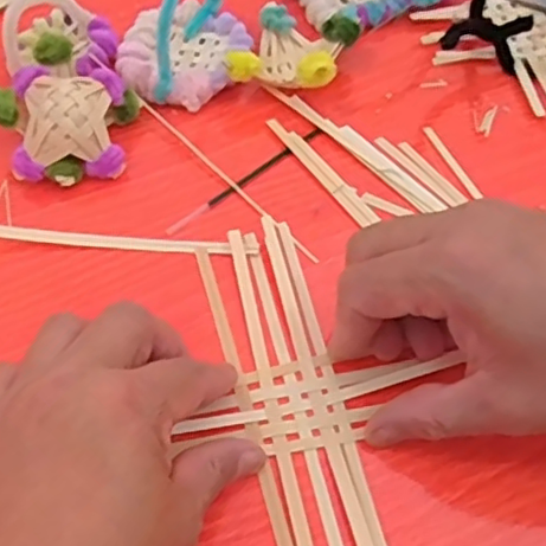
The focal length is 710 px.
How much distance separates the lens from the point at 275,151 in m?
0.36

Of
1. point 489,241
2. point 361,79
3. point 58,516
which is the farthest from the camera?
point 361,79

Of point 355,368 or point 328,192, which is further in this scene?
point 328,192

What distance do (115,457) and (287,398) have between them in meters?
0.11

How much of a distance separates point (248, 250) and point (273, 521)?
124 mm

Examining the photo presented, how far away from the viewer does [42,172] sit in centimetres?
34.0

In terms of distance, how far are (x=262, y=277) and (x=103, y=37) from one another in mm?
167

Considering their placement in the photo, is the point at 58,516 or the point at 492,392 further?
the point at 492,392

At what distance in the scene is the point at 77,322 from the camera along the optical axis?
24.8 cm

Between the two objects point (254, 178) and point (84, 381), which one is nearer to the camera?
point (84, 381)

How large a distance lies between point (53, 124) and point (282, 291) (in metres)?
0.13

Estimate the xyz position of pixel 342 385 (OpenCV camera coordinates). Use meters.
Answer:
(0.028, 0.046, 0.292)

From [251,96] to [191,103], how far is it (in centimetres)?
3.3

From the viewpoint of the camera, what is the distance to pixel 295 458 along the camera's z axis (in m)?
0.27

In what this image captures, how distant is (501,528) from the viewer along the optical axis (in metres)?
0.26

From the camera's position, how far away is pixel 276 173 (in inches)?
13.99

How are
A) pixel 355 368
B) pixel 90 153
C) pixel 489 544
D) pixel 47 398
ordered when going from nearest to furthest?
1. pixel 47 398
2. pixel 489 544
3. pixel 355 368
4. pixel 90 153

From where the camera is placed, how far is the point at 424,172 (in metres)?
0.36

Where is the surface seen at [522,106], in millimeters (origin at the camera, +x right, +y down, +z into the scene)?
(125, -83, 385)

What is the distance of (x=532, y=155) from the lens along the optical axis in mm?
367

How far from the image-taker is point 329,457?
274 millimetres

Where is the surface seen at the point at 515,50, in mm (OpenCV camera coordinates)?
(125, -114, 401)

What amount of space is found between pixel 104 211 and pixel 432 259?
0.547ft
